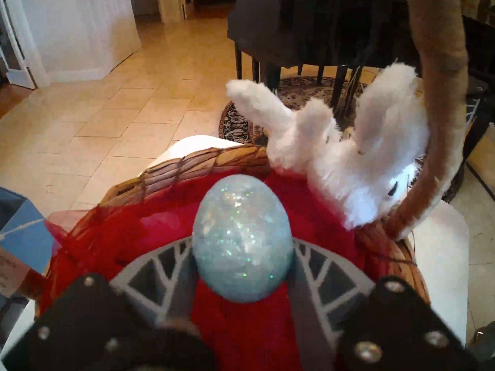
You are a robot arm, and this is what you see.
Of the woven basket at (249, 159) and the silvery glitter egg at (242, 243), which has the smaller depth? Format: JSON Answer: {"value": "silvery glitter egg"}
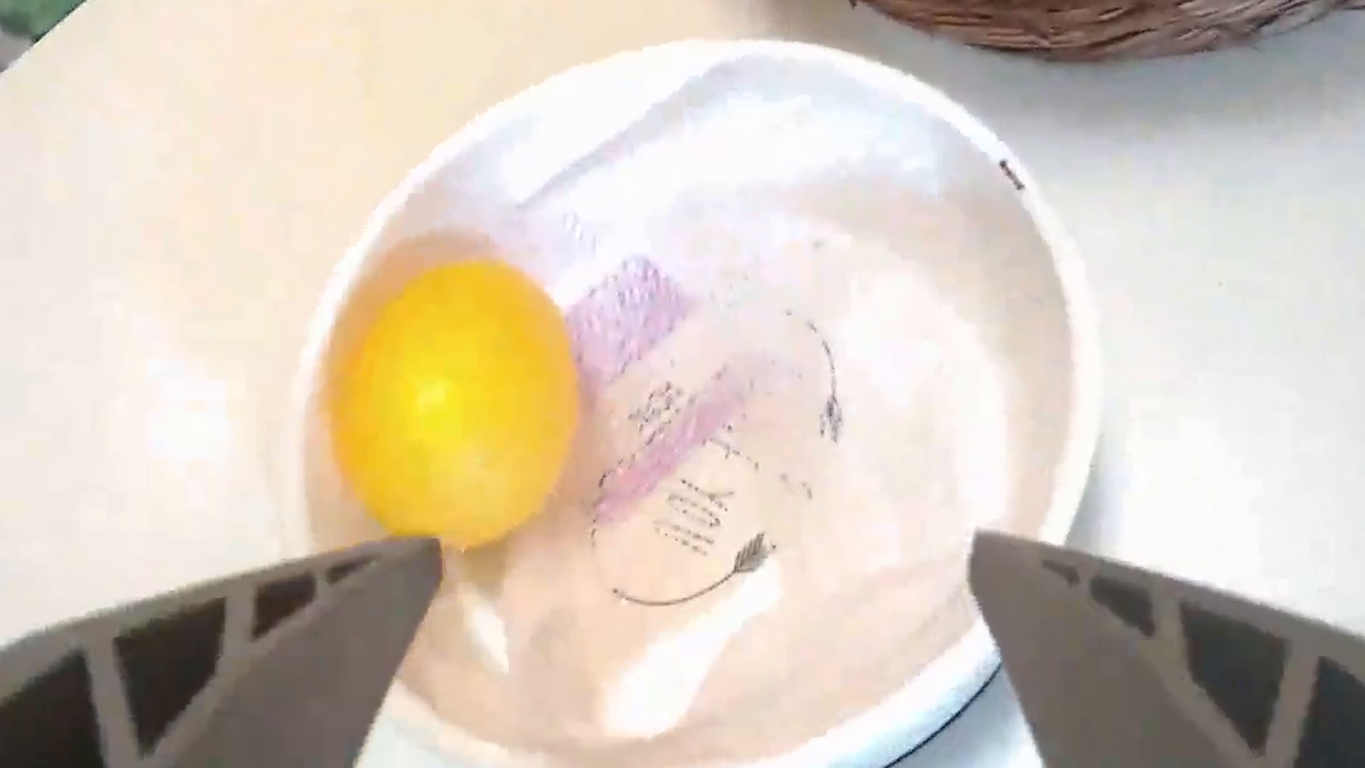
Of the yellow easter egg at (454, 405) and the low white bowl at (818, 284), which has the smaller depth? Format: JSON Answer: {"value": "yellow easter egg"}
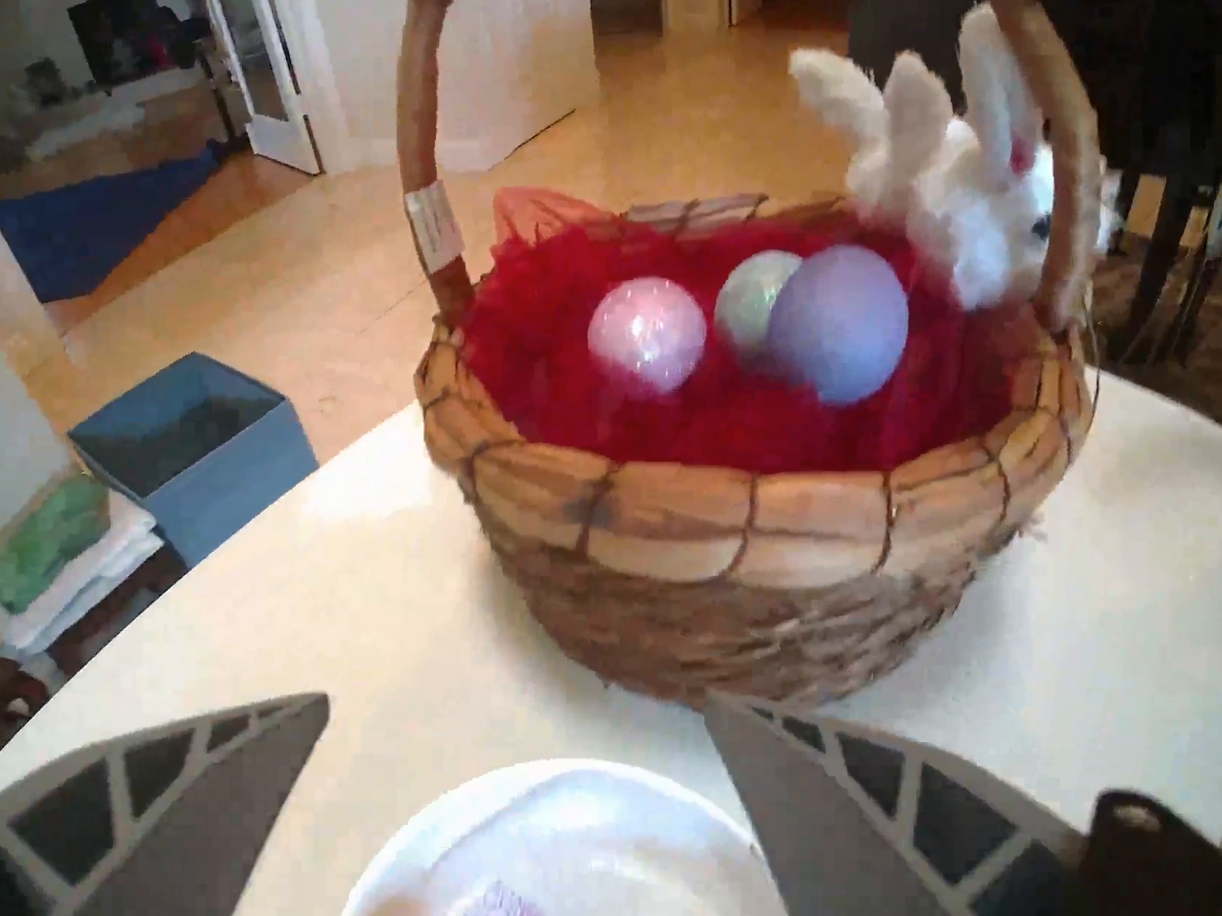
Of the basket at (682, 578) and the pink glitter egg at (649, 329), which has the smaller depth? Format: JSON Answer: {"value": "basket"}
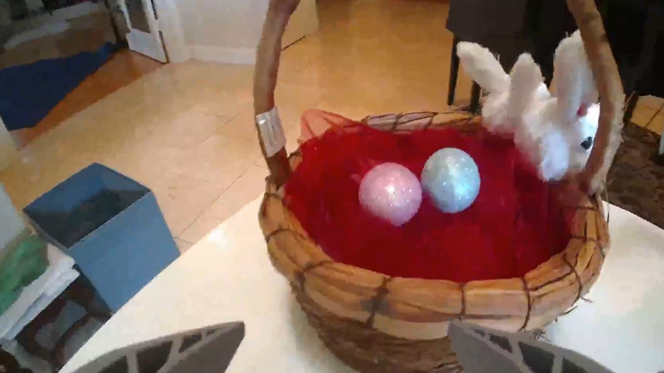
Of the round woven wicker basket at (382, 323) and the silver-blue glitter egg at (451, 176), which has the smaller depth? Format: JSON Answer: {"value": "round woven wicker basket"}
